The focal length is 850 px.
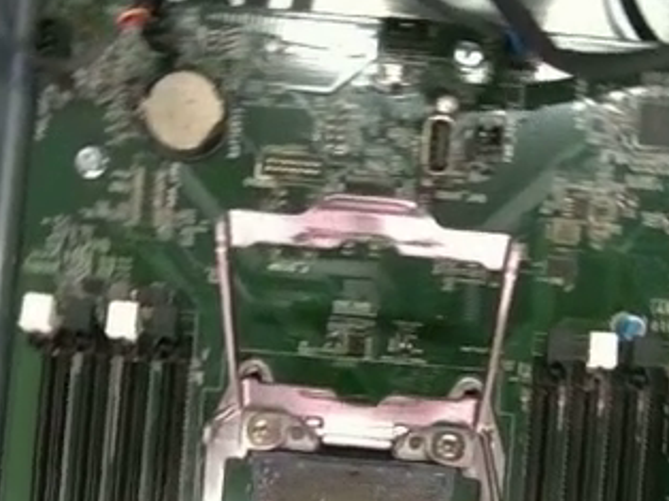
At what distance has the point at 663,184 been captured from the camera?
0.216 m

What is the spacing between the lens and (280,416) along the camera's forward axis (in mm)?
210

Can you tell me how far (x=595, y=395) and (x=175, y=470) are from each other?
10.8 cm

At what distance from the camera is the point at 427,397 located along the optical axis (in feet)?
0.698

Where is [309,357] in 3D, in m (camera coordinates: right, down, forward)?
(-0.006, 0.028, 0.218)

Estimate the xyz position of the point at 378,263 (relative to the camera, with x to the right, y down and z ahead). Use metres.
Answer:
(0.012, 0.003, 0.219)

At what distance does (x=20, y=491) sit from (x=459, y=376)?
11.6 cm

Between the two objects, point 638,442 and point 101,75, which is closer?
point 638,442

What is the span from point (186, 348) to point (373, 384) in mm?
49

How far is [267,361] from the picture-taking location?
0.718 feet

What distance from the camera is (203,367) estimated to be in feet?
0.722

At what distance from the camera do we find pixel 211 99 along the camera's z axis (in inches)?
8.67

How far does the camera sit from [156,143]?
0.740 feet

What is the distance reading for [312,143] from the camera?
0.224 metres

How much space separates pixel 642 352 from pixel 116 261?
0.134 metres

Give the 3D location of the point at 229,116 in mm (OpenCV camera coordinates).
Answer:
(-27, -35, 225)

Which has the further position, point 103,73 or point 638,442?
point 103,73

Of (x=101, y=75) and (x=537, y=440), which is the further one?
(x=101, y=75)

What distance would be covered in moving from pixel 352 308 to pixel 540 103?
7.3 cm

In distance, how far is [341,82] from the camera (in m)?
0.225

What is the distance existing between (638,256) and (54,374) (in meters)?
0.153
